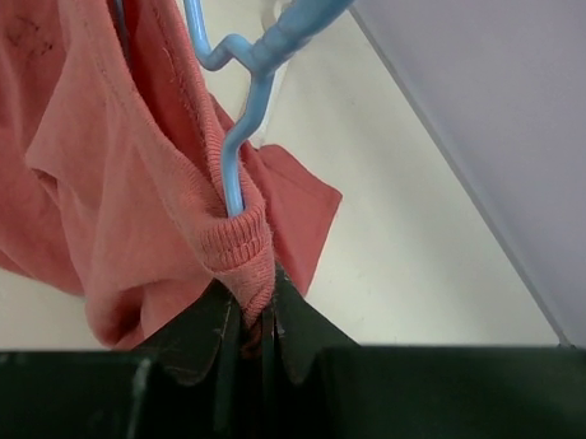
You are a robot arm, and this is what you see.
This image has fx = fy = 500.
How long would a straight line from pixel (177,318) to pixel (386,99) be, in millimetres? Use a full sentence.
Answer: The actual distance between pixel (177,318) and pixel (386,99) is close to 624mm.
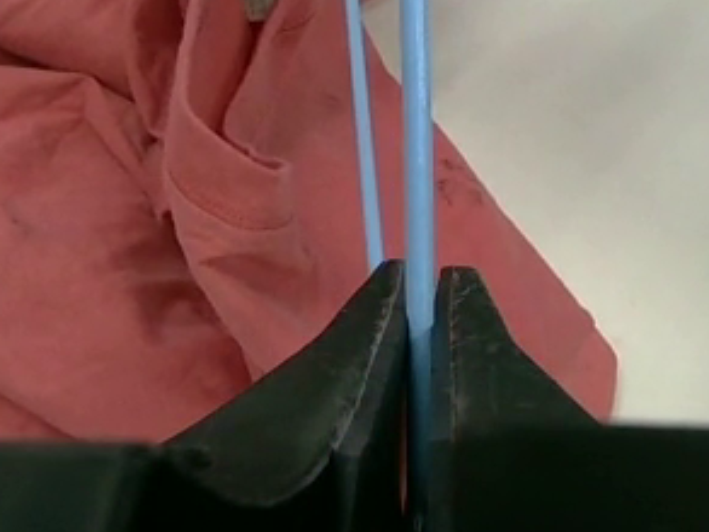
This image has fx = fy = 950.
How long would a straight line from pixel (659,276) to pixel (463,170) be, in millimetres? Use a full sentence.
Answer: The actual distance between pixel (659,276) and pixel (463,170) is close to 113mm.
